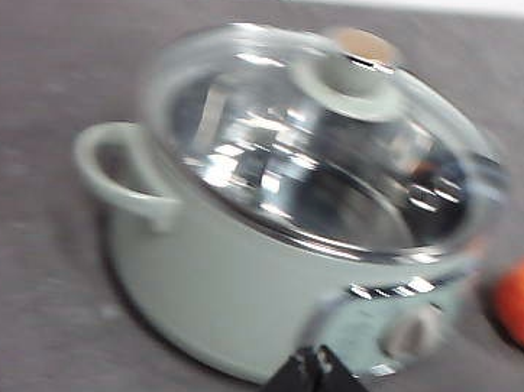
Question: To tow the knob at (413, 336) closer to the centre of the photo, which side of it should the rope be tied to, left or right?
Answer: left

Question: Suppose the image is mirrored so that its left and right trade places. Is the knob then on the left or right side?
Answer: left

